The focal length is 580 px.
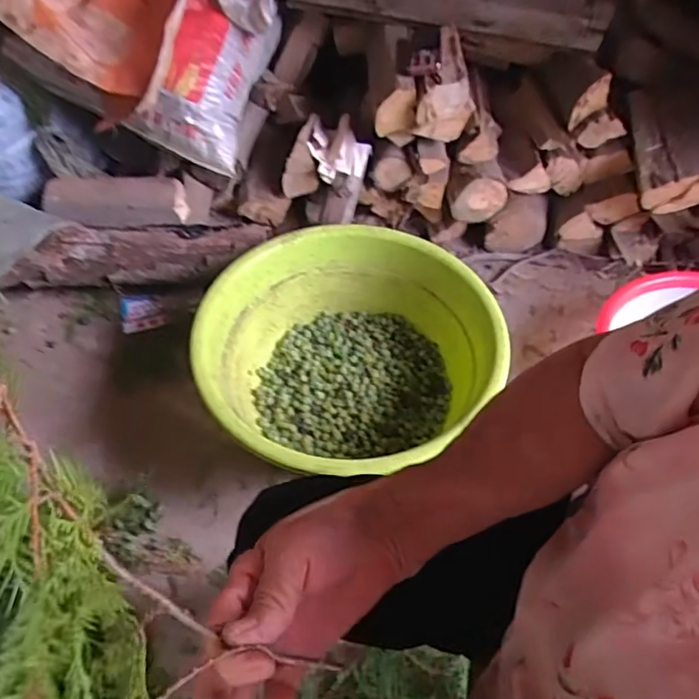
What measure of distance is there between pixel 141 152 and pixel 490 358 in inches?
34.40

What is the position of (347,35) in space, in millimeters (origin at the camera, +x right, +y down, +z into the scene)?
(-3, -585, 1069)

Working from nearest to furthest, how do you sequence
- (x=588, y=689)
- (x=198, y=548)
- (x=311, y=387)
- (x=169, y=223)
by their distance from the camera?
(x=588, y=689)
(x=198, y=548)
(x=311, y=387)
(x=169, y=223)

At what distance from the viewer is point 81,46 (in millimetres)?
915

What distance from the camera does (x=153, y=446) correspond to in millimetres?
947

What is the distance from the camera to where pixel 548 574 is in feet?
1.232

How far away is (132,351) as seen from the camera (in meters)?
1.080

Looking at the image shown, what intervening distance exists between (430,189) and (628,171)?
35.2 centimetres

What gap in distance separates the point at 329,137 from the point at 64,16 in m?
0.461

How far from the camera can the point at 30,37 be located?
90.4 centimetres

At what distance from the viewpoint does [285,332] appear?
1050 millimetres

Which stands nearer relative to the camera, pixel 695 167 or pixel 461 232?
pixel 695 167

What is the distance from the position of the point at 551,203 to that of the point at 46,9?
916 mm

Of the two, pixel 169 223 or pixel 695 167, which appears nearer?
pixel 695 167

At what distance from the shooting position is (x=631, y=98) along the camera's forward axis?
0.963m

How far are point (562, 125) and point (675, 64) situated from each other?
0.205 meters

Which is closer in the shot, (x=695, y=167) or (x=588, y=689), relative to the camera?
(x=588, y=689)

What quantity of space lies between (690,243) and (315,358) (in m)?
0.746

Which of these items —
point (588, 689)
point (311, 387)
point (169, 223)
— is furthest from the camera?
point (169, 223)

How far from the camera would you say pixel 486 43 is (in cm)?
99.3

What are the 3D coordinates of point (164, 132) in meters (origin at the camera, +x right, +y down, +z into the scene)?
(-0.319, -0.374, 0.990)

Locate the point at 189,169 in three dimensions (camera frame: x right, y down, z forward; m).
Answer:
(-0.320, -0.360, 1.154)

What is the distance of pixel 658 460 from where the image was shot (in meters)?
0.300
